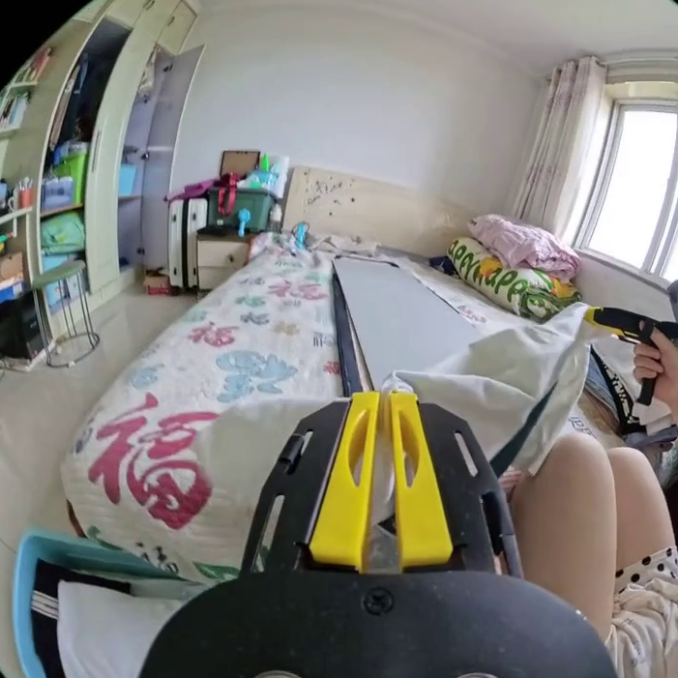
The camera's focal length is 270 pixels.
Query: Give the pixel coordinates of the patterned bed. (Use "null" if it's out of view.)
Result: (209, 369)
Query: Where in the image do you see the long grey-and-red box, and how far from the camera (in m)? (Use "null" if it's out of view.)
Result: null
